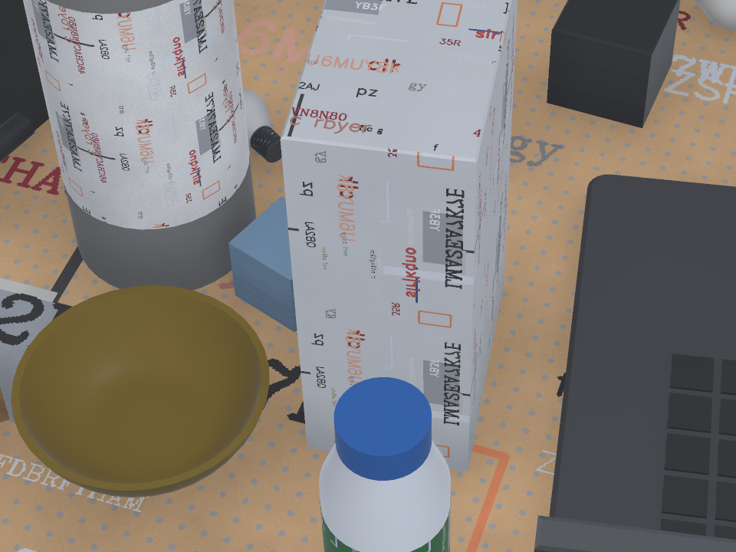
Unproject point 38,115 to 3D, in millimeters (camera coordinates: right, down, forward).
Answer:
(-143, -70, 775)

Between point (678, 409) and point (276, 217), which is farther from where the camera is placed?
point (276, 217)

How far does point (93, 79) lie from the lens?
25.15 inches

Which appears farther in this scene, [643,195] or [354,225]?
[643,195]

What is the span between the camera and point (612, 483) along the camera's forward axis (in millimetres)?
646

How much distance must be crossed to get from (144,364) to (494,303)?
0.455ft

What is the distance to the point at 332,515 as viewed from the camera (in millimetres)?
561

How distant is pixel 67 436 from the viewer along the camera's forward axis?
26.44 inches

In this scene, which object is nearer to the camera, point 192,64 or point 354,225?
point 354,225

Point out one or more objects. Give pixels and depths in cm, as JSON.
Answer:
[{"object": "box", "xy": [401, 204], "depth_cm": 56.2}, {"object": "bowl", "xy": [140, 390], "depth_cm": 69.0}]

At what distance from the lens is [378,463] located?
53.7cm

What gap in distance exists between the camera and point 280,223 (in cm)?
70.8

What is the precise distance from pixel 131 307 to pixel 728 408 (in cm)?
23.2

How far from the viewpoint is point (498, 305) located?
713 mm

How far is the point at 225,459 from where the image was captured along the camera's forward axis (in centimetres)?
64.0

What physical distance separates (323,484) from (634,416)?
0.15 metres

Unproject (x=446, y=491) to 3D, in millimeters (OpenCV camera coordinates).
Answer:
(25, 68, 564)

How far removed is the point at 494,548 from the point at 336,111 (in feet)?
0.60
